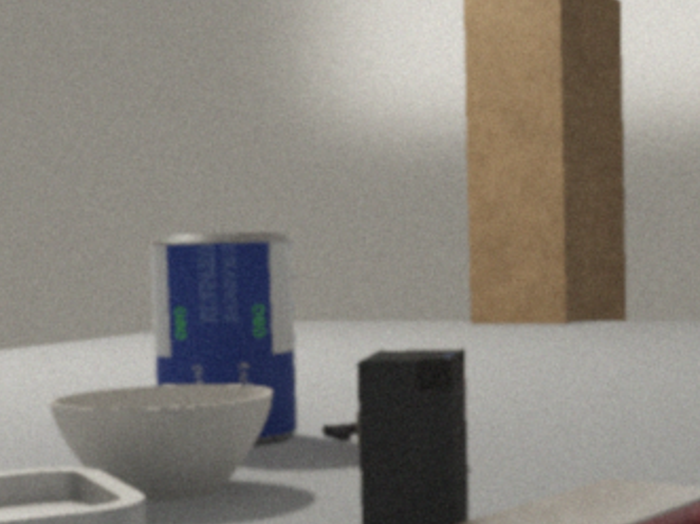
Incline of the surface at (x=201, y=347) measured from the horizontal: 90 deg
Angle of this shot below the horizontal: 1 deg
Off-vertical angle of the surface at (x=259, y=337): 0 deg
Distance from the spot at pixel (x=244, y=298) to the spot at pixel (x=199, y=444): 160 mm
